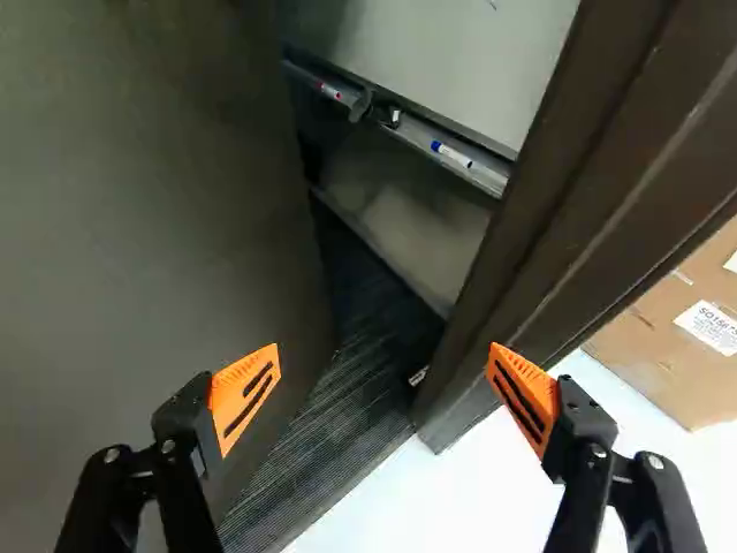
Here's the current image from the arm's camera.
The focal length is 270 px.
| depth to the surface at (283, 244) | 49.1 centimetres |
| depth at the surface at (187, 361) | 39.6 centimetres |
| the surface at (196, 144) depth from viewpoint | 29.4 centimetres |
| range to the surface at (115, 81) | 21.7 centimetres |
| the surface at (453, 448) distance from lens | 83.2 centimetres |
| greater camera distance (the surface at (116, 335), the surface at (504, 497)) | the surface at (504, 497) |
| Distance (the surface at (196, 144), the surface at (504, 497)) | 103.5 centimetres |
